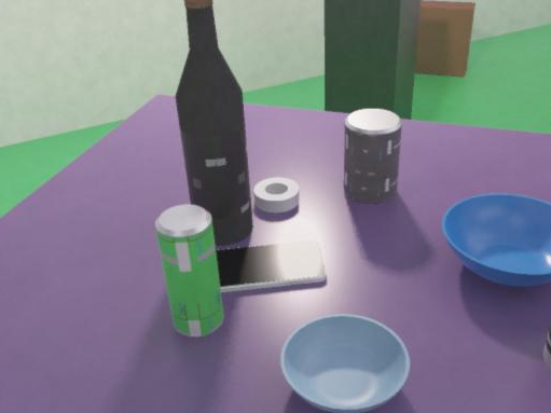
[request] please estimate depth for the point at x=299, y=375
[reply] About 57.2 cm.
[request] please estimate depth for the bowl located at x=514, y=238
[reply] About 74.4 cm.
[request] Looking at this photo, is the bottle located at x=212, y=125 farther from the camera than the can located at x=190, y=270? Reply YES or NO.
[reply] YES.
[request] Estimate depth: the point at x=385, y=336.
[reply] About 59.0 cm.
